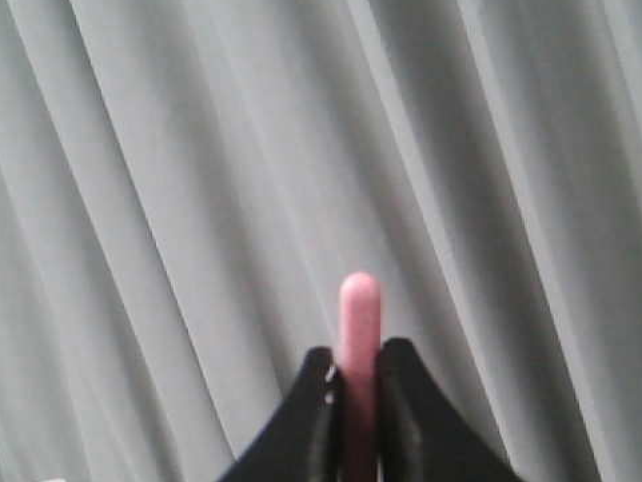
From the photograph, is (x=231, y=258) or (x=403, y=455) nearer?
(x=403, y=455)

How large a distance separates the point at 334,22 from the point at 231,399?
15.18 inches

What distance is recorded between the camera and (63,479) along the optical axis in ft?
3.462

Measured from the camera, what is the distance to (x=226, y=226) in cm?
65.7

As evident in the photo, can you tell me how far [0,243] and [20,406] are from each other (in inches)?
10.64

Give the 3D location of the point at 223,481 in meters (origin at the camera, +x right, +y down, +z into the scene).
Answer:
(-0.011, 0.027, 0.077)

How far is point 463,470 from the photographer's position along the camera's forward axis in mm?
75

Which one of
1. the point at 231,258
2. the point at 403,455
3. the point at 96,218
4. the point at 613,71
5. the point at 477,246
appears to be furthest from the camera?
the point at 96,218

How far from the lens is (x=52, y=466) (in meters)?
1.073

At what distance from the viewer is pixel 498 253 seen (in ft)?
1.656

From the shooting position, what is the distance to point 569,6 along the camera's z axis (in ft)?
1.459

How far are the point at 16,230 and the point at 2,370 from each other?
26.1 centimetres

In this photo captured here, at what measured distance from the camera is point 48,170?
810 millimetres

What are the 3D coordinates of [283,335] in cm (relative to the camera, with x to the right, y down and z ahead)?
(-3.6, 9.3, 65.2)

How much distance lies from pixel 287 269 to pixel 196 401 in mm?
209

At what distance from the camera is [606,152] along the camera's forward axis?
457 mm

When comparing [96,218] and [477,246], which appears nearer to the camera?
[477,246]

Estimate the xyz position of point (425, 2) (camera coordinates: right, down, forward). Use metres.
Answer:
(0.079, -0.182, 0.491)

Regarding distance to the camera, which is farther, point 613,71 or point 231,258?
point 231,258

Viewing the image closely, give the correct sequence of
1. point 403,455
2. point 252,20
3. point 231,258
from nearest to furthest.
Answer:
point 403,455
point 252,20
point 231,258

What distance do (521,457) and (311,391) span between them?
465 millimetres

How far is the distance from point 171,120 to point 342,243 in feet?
0.730

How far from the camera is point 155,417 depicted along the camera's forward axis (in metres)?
0.840
